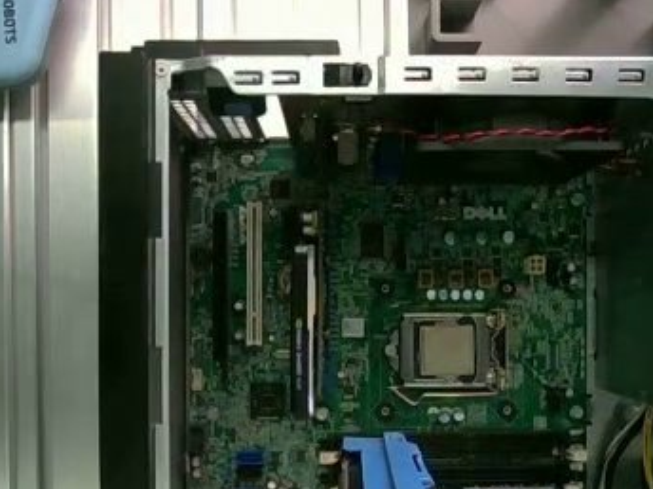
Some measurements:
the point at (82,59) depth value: 48.8 centimeters
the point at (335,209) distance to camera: 46.2 centimeters
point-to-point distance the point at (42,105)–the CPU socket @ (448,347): 29.5 centimeters
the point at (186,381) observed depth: 45.2 centimeters
